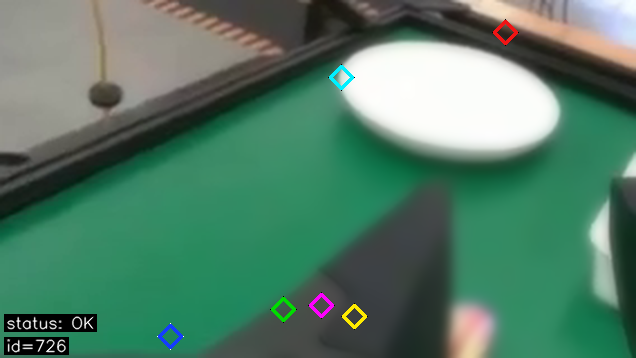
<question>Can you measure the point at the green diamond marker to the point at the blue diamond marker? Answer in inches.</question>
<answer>Straight-line distance, the point at the green diamond marker to the point at the blue diamond marker: 14.9 in.</answer>
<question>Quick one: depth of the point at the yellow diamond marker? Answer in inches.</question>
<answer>The camera is separated from the point at the yellow diamond marker by 2.7 in.</answer>
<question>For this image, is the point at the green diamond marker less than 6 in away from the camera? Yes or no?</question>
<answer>yes</answer>
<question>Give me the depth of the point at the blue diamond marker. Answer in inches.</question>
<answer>The point at the blue diamond marker sits 17.1 in from the camera.</answer>
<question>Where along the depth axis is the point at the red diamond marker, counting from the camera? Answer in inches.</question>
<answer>The camera is separated from the point at the red diamond marker by 32.7 in.</answer>
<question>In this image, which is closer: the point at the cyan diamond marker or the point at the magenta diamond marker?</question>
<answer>Between the point at the cyan diamond marker and the point at the magenta diamond marker, the one that comes first in depth is the point at the magenta diamond marker.</answer>
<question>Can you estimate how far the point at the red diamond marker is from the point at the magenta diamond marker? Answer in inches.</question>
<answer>The actual distance between the point at the magenta diamond marker and the point at the red diamond marker is close to 32.0 in.</answer>
